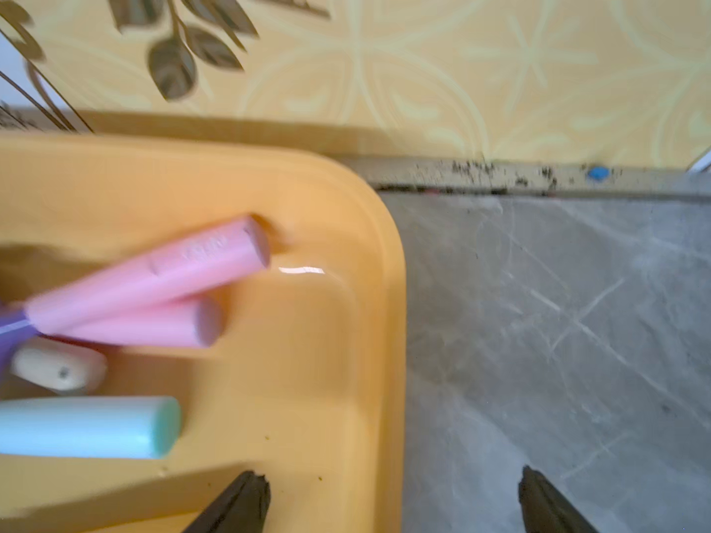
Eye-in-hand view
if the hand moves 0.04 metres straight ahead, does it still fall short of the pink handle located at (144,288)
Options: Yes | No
Yes
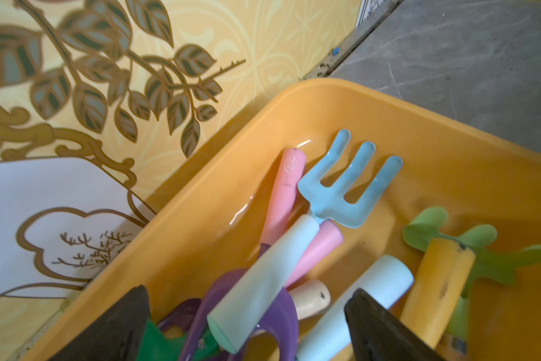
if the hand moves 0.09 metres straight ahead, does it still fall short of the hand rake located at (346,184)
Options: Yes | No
Yes
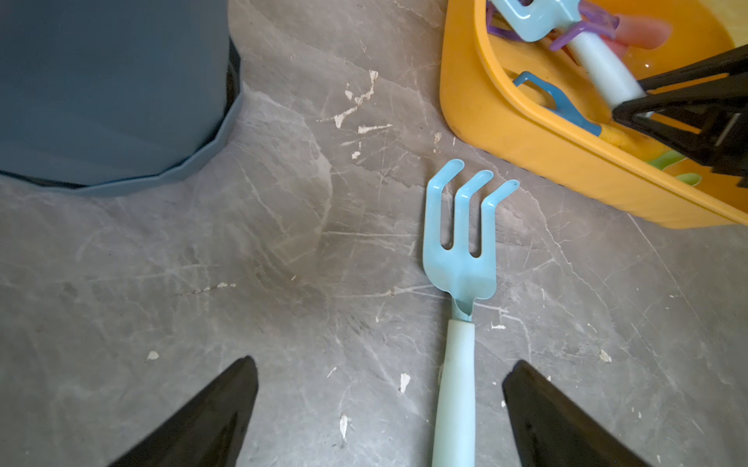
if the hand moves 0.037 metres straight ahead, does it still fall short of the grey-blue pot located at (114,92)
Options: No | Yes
No
